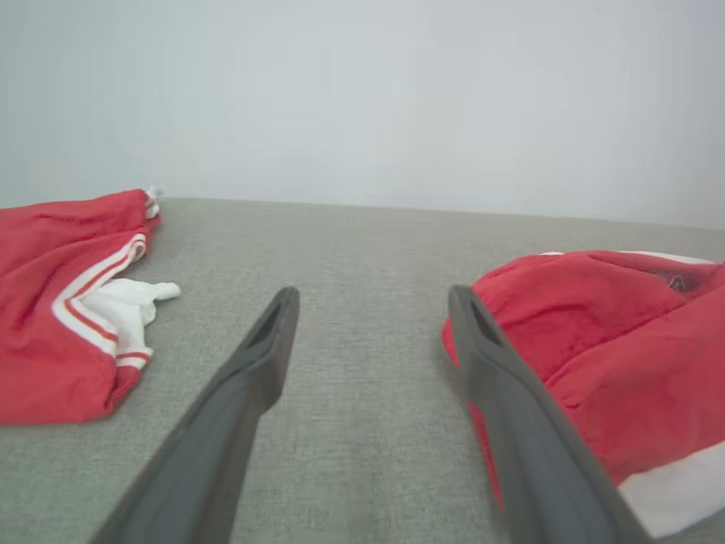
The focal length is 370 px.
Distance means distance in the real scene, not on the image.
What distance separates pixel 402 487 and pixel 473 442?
0.157 feet

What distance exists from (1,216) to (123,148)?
352mm

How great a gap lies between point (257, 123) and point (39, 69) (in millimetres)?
318

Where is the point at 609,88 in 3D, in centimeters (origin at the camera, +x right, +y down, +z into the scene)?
(40.9, -30.4, 59.7)

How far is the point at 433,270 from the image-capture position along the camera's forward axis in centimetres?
33.3

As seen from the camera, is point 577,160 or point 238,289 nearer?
point 238,289

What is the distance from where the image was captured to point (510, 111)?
0.606 meters

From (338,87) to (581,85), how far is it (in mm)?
394

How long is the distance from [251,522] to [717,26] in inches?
35.23

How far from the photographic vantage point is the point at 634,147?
0.647 metres

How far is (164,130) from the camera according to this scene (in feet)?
1.914

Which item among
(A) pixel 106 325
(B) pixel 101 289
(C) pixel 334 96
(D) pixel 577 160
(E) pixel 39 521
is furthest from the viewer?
(D) pixel 577 160

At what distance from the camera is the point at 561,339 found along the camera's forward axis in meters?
0.209

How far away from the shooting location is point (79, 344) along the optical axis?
207 mm

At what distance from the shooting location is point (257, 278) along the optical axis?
30.5 cm

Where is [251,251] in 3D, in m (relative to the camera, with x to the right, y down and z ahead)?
(-0.103, -0.019, 0.345)

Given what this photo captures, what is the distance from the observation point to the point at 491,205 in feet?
2.239

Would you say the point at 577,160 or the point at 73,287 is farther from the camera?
the point at 577,160

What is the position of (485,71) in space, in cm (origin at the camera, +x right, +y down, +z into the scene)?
(19.3, -31.3, 57.6)

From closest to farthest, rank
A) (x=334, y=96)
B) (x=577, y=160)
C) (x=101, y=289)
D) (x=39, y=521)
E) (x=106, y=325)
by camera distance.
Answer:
(x=39, y=521)
(x=106, y=325)
(x=101, y=289)
(x=334, y=96)
(x=577, y=160)

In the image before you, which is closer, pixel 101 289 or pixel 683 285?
pixel 683 285

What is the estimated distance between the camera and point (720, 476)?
0.599 feet

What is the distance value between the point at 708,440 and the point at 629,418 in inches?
3.23
